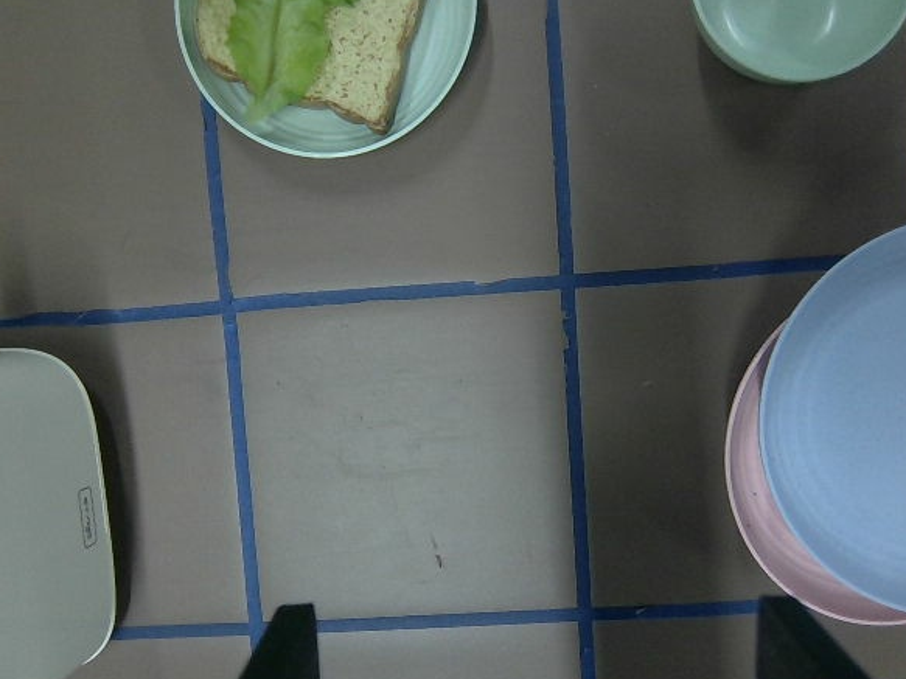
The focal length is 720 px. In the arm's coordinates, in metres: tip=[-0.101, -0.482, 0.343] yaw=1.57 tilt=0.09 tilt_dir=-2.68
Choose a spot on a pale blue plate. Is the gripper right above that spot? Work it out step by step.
Pale blue plate: at (864, 420)
Where the gripper would land: (518, 421)
Error right in the image ~ 0.234 m
Error up in the image ~ -0.002 m
Image right, in the arm's axes = (cos(yaw), sin(yaw)) = (cos(1.57), sin(1.57)) = (0.001, 1.000)
Image up, in the arm's axes = (-sin(yaw), cos(yaw)) = (-1.000, 0.001)
Move = error right * image right + error up * image up = 0.234 * (0.001, 1.000) + (-0.002) * (-1.000, 0.001) = (0.002, 0.234) m
New position = tip + move = (-0.101, -0.482) + (0.002, 0.234) = (-0.099, -0.248) m
Distance to move = sqrt(0.002**2 + 0.234**2) = 0.234 m
Lined up (within 0.02 m)? 0.234 >= 0.02, so no
